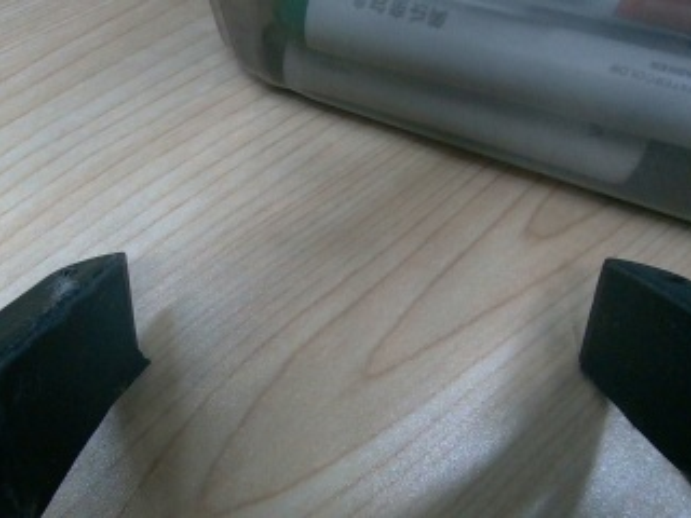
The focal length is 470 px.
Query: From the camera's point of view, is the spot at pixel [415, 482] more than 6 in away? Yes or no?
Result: No
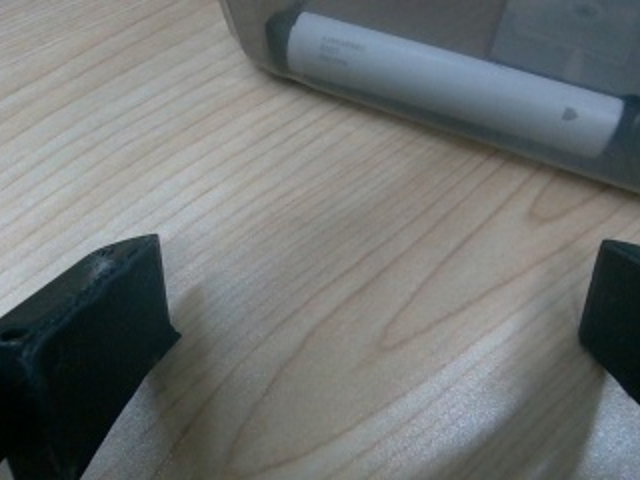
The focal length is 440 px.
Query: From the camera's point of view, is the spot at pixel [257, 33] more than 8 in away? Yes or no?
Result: No
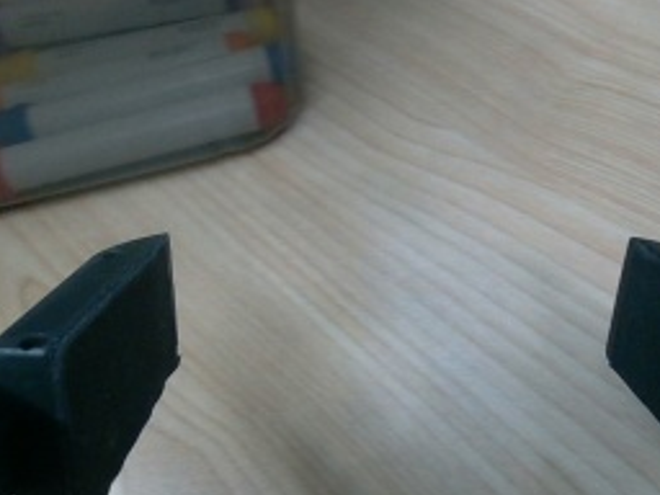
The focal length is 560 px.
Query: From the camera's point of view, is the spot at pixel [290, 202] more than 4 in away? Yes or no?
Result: Yes
